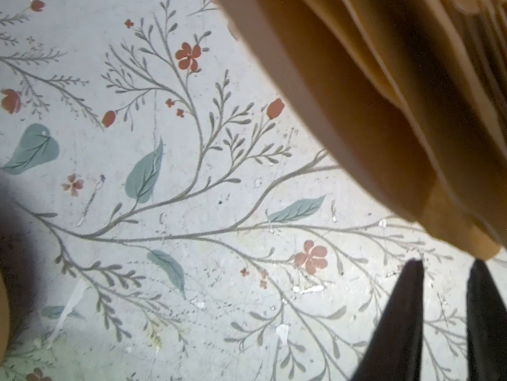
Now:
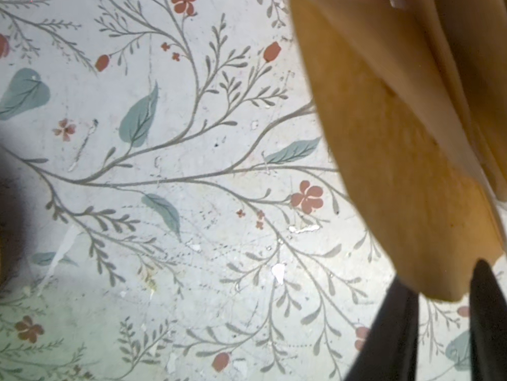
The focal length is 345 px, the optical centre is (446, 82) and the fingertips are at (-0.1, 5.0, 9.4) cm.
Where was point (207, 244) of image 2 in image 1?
[211, 302]
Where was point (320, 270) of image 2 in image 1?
[324, 332]
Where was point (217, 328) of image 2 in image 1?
out of view
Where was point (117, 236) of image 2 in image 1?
[123, 291]
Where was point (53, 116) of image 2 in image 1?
[62, 171]
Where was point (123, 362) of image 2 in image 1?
out of view
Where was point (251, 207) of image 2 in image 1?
[255, 266]
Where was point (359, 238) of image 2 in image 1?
[364, 300]
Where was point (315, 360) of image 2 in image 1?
out of view
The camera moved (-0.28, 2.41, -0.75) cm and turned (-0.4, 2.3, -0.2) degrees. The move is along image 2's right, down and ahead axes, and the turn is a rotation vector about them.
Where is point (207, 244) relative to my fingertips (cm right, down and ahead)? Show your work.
Same point in image 1: (211, 302)
Lens distortion: small
Corrected for the turn = (211, 302) rotated by (0.4, -2.3, 0.2) degrees = (190, 304)
Shift in y = 304 - 244 = 60 px
Pixels from centre = 304 - 82 = 222 px
Depth = (focal length * move down - pixels from centre * move ahead) / shift = (345 * 2.41 - 222 * (-0.75)) / 60 = (831.45 - (-166.5)) / 60 = 997.95 / 60 = 16.6 cm
Right of the camera ≈ -11.5 cm
Down from the camera ≈ 7.3 cm
From the fingertips = (right, down, depth) - fingertips = (-11.5, 7.3, 16.6) - (-0.1, 5.0, 9.4) = (-11.4, 2.3, 7.2) cm
Is that point where the fingertips would close? no
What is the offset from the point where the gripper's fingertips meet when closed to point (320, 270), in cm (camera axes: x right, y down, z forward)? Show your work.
Same point in image 1: (324, 332)
Lens distortion: small
Corrected for the turn = (324, 332) rotated by (0.4, -2.3, 0.2) degrees = (308, 332)
Shift in y = 332 - 270 = 62 px
Pixels from centre = 332 - 82 = 250 px
Depth = (focal length * move down - pixels from centre * move ahead) / shift = (345 * 2.41 - 250 * (-0.75)) / 62 = (831.45 - (-187.5)) / 62 = 1018.95 / 62 = 16.4 cm
Right of the camera ≈ -6.0 cm
Down from the camera ≈ 8.3 cm
From the fingertips = (right, down, depth) - fingertips = (-6.0, 8.3, 16.4) - (-0.1, 5.0, 9.4) = (-5.9, 3.3, 7.0) cm
Is that point where the fingertips would close? no
